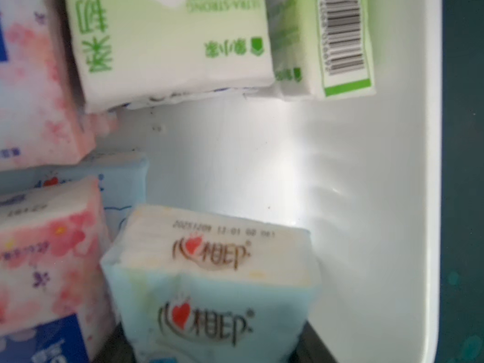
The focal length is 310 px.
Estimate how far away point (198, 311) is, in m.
0.066
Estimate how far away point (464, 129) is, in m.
0.173
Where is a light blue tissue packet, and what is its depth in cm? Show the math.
Location: (207, 307)
Opposite edges: (120, 321), (306, 321)
Span in pixels = 306 - 120 = 186 px
Physical span: about 4.1 cm
Depth = focal length * physical span / span in pixels = 310 * 4.1 / 186 = 6.8 cm
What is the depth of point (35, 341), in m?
0.080
